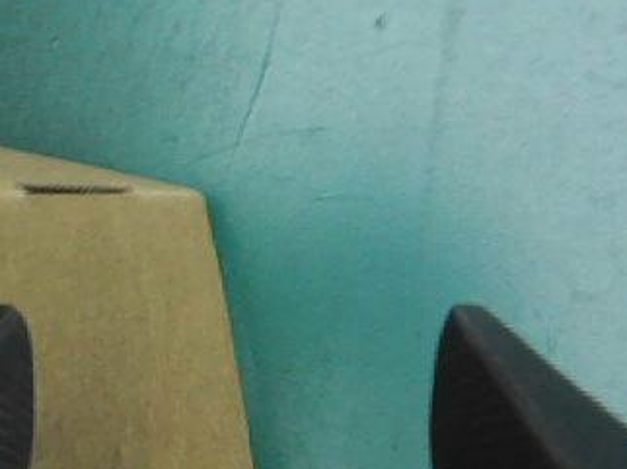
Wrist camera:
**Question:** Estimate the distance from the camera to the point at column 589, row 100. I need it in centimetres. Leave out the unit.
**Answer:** 28.6

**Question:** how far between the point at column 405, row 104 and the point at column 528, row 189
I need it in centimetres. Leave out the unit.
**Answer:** 4.3

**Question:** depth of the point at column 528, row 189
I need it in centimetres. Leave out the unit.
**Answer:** 28.8

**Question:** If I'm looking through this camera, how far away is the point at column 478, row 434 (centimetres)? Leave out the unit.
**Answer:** 10.9

